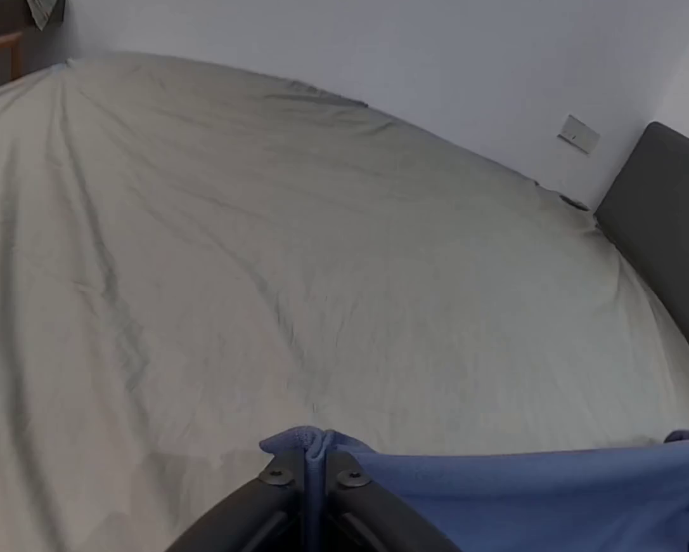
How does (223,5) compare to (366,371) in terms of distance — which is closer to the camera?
(366,371)

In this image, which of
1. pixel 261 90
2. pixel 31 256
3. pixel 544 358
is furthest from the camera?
pixel 261 90

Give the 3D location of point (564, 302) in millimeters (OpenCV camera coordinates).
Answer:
(393, 43, 570)

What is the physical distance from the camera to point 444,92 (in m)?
1.105

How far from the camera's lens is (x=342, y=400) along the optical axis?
284 mm

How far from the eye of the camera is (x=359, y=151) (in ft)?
2.462

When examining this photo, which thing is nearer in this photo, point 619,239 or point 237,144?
point 237,144

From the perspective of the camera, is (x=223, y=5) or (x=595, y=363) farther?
(x=223, y=5)

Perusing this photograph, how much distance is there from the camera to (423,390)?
32.1 cm

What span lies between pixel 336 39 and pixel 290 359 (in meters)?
1.102

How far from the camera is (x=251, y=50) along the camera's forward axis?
3.392ft

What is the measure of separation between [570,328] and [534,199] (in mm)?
651

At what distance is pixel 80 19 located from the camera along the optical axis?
2.917 feet

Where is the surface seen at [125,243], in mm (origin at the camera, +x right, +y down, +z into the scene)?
(-224, -36, 326)

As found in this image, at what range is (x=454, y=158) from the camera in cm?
100.9

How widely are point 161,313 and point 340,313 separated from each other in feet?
0.562

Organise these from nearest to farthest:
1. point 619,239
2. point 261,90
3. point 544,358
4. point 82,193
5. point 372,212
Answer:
point 82,193
point 544,358
point 372,212
point 261,90
point 619,239

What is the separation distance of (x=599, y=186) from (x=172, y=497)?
65.15 inches

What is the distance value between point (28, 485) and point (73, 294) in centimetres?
17.1

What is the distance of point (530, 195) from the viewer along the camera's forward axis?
105.3 centimetres

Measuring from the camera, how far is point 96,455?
178mm

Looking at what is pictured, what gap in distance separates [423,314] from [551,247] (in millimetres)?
536

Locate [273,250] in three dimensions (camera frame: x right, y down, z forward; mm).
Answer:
(-79, -28, 398)
